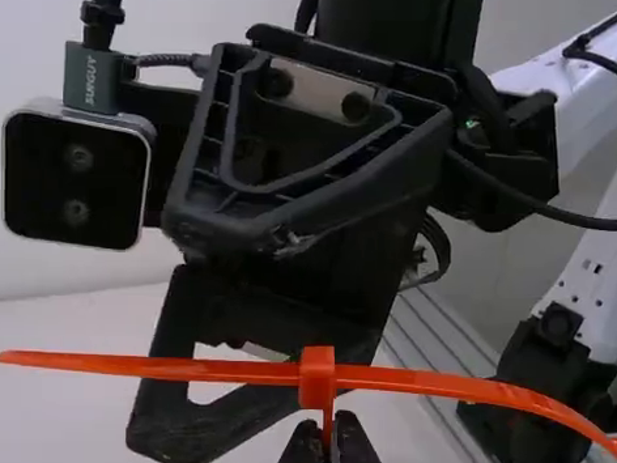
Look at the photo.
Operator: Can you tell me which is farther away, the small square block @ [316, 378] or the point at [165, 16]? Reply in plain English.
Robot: I think the point at [165, 16].
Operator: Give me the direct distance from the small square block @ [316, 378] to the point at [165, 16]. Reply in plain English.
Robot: Straight line: 30.5 inches.
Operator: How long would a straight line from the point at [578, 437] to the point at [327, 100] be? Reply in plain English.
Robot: Roughly 16.8 inches in a straight line.
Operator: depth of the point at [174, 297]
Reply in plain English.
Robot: That's 5.9 inches.
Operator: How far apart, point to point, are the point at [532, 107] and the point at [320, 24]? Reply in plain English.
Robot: Straight line: 4.6 inches.
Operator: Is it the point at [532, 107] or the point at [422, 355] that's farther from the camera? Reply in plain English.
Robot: That would be the point at [422, 355].
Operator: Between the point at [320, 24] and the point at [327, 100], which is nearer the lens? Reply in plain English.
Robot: That would be the point at [327, 100].
